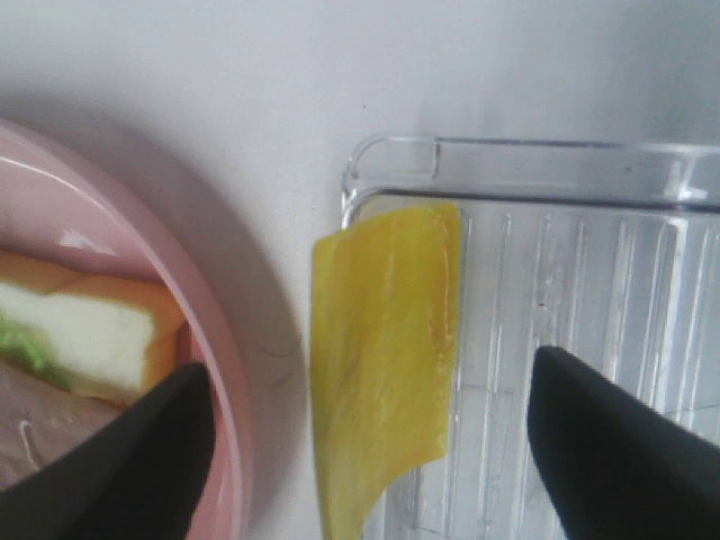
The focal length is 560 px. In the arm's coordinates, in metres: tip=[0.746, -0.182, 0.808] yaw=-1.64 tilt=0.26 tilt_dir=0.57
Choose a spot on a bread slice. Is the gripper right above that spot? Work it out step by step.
Bread slice: pixel (96, 334)
Spot straight below the gripper: (363, 391)
Gap right in the picture ≈ -0.085 m
Gap up in the picture ≈ -0.003 m
Picture right, in the arm's axes = (cos(yaw), sin(yaw)) = (cos(-1.64), sin(-1.64)) = (-0.069, -0.998)
Picture up, in the arm's axes = (-sin(yaw), cos(yaw)) = (0.998, -0.069)
Move = gap right × picture right + gap up × picture up = -0.085 × (-0.069, -0.998) + (-0.003) × (0.998, -0.069) = (0.003, 0.085) m
Goal = tip + move = (0.746, -0.182) + (0.003, 0.085) = (0.749, -0.097) m
Distance to move = √(0.003² + 0.085²) = 0.085 m
Lined up (within 0.02 m)? 0.085 ≥ 0.02, so no
